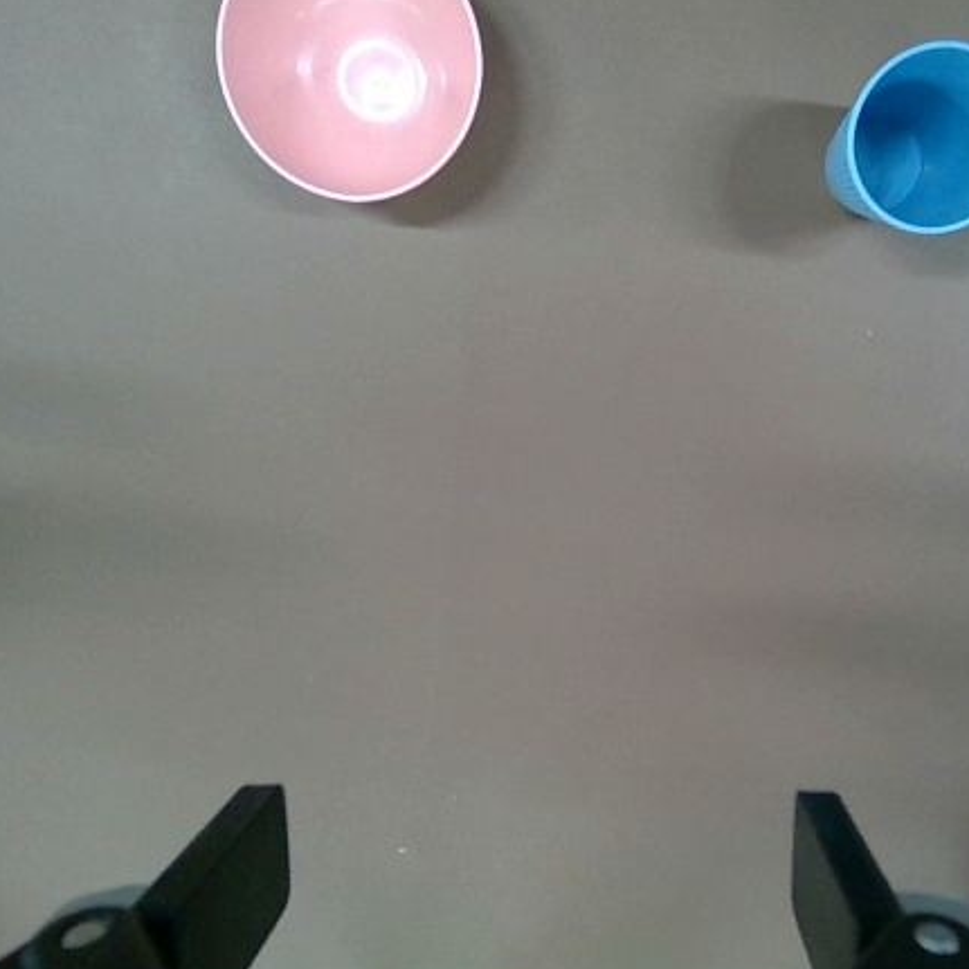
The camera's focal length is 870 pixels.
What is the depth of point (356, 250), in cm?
51.3
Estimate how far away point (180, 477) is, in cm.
55.0
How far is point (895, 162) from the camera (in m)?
0.50
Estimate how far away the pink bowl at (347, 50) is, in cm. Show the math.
Real size ≈ 13.2 cm
Edge pixels: (221, 76), (480, 76)
Size in pixels = 480 - 221 = 259 px
Distance = focal length · real size / size in pixels = 870 · 13.2 / 259 = 44.3 cm
